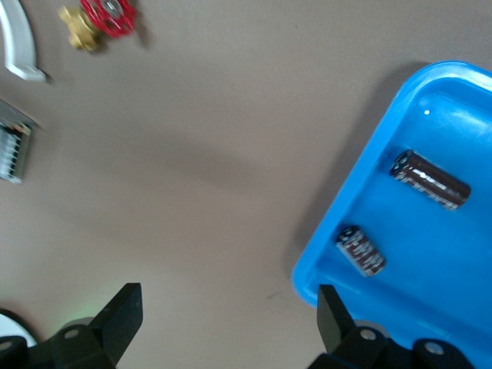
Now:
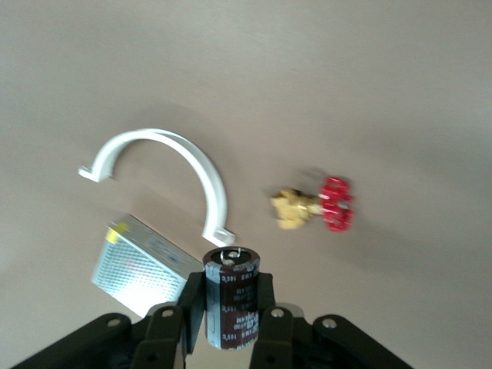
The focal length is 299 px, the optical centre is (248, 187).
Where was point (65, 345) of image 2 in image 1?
on the gripper
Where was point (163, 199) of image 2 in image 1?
out of view
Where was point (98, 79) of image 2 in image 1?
out of view
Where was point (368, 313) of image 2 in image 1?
[176, 150]
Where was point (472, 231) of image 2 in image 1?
[245, 39]
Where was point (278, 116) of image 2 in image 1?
out of view
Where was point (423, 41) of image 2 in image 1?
out of view
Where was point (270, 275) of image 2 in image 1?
on the gripper
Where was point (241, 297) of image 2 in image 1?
moved
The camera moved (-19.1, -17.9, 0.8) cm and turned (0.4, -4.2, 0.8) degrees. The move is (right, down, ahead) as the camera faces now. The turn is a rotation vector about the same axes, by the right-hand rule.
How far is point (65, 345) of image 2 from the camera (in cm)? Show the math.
In image 1: it moves with the camera, so can't triangulate
Depth ≈ 9.6 cm
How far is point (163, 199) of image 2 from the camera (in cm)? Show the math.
In image 1: out of view, so can't triangulate
Depth ≈ 36.1 cm
